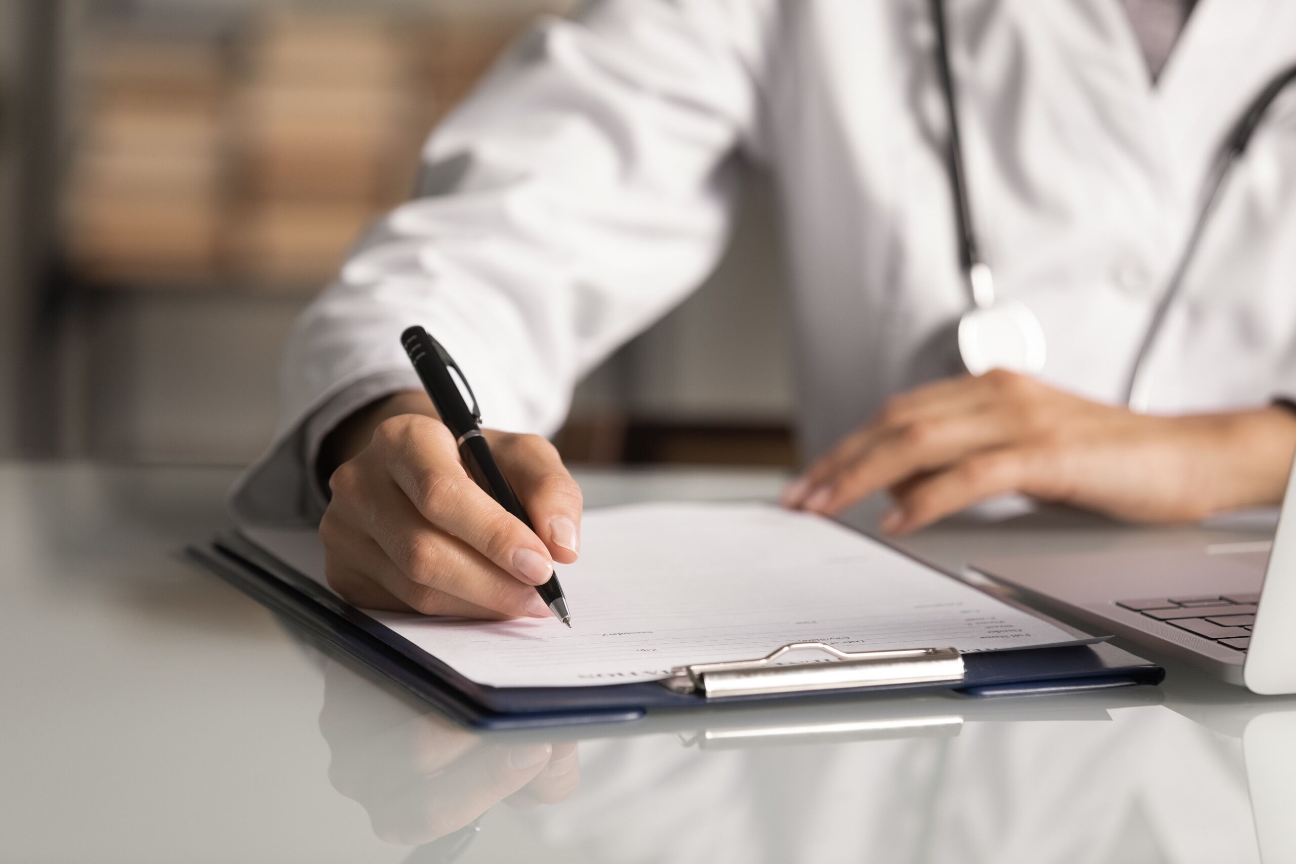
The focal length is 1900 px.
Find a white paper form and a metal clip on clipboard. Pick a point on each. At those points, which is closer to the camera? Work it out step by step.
White paper form: at (705, 601), depth ≈ 70.0 cm
Metal clip on clipboard: at (817, 674), depth ≈ 61.1 cm
Compare the depths: 61.1 < 70.0
Answer: metal clip on clipboard
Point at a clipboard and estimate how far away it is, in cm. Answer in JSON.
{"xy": [677, 687], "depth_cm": 60.4}
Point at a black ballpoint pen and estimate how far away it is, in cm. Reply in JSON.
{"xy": [471, 438], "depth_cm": 70.8}
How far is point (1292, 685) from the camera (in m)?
0.629
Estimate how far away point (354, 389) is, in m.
0.860
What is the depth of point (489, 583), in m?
0.654
